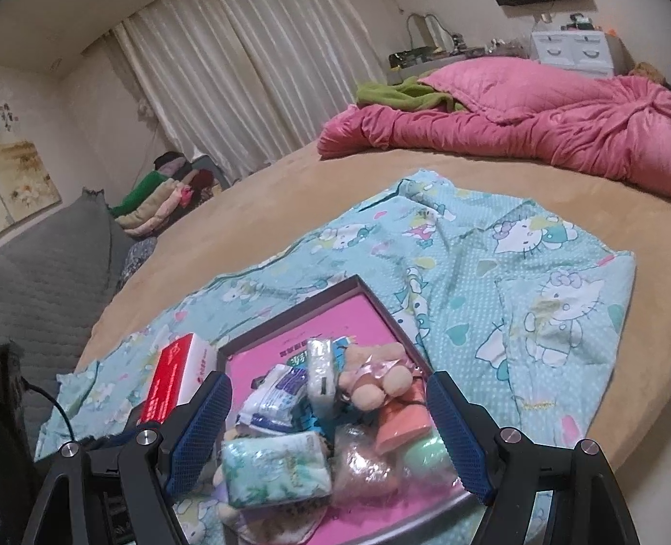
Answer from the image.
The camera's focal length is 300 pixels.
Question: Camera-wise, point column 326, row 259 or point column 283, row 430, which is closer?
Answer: point column 283, row 430

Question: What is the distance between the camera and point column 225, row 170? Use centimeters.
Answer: 262.0 cm

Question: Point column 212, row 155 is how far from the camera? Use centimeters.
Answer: 248.7 cm

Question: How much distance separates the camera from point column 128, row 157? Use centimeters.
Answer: 218.9 cm

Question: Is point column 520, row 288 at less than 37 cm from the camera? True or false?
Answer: true

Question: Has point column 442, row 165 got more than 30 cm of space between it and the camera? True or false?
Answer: true

